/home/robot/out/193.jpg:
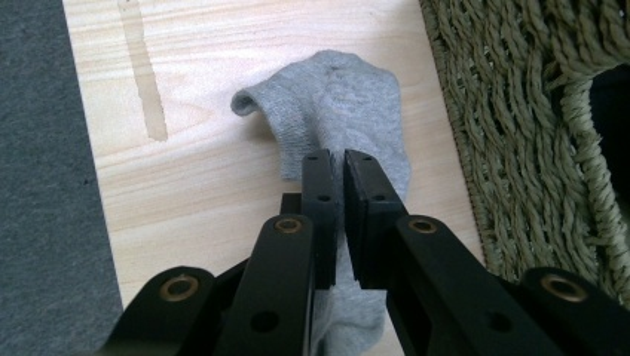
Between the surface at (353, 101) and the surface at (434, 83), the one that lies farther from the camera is the surface at (434, 83).
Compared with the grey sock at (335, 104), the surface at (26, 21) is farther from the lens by 65 cm.
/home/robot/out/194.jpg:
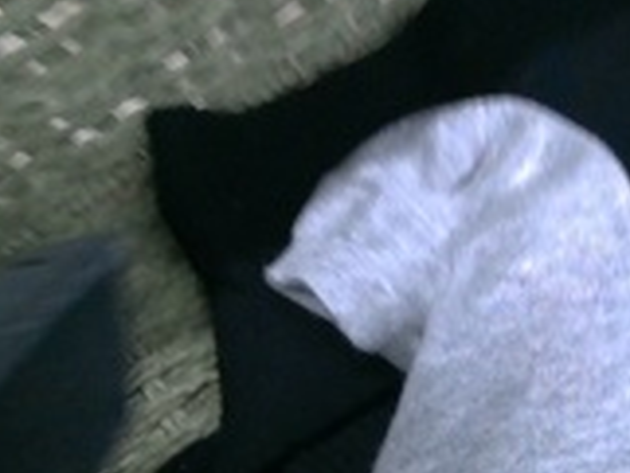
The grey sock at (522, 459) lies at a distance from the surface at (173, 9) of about 11 cm.
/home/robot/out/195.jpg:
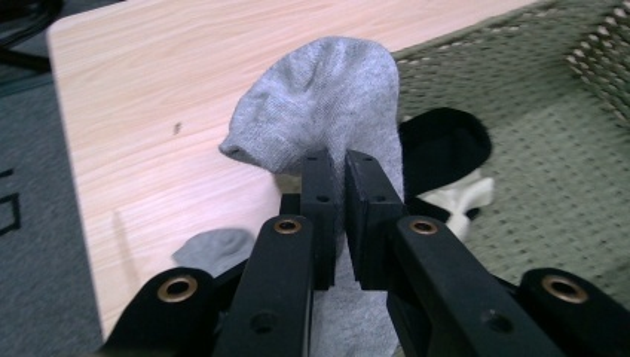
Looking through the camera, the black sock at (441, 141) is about 32 cm away.
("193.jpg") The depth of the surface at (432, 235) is 7 cm.
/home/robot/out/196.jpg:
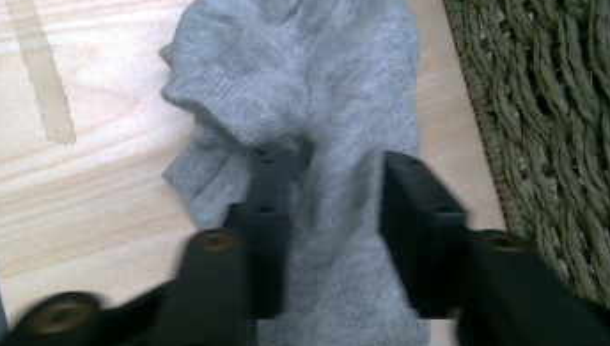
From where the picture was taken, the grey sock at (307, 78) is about 13 cm away.
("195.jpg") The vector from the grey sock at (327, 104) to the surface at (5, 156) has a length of 136 cm.
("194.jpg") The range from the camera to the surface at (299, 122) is 21 cm.
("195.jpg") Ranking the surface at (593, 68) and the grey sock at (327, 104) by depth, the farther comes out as the surface at (593, 68).
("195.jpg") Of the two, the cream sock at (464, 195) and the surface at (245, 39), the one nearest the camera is the cream sock at (464, 195).
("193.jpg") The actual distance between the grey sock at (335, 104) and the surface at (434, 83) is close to 7 cm.
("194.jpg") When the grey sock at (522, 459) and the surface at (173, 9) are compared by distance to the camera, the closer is the grey sock at (522, 459).
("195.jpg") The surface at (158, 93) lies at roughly 37 cm from the camera.
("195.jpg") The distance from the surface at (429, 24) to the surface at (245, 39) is 24 cm.
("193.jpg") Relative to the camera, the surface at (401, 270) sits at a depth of 8 cm.
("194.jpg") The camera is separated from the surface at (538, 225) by 16 cm.
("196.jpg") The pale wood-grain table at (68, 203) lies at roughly 14 cm from the camera.
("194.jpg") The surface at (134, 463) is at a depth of 20 cm.
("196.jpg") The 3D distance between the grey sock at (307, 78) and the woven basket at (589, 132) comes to 9 cm.
